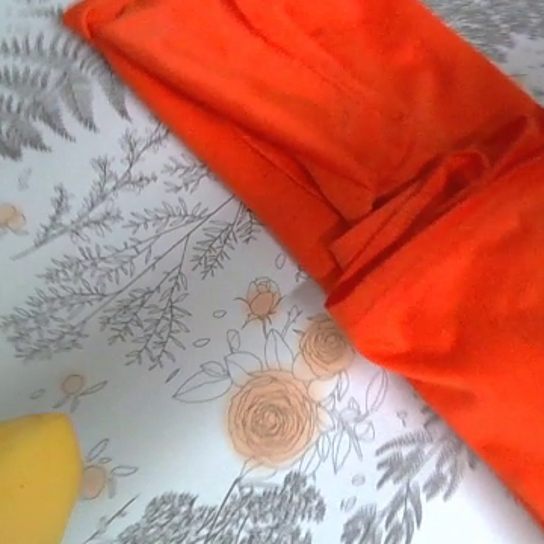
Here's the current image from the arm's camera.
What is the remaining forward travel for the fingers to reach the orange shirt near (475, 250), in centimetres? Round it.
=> 18 centimetres.
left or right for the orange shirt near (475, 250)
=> Right.
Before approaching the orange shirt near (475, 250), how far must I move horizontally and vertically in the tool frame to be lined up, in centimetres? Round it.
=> 5 centimetres to the right, then 6 centimetres down.
